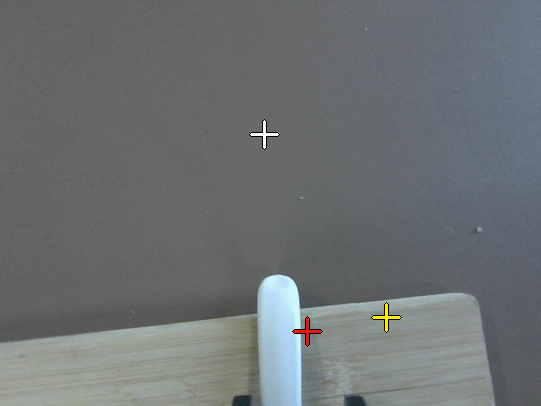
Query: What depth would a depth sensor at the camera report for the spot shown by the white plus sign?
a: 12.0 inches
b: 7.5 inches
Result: b
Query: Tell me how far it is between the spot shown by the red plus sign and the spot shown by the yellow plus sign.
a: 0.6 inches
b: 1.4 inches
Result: b
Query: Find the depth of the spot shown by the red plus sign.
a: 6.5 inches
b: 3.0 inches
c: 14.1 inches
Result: a
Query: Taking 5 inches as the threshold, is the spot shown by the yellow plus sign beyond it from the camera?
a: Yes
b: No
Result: a
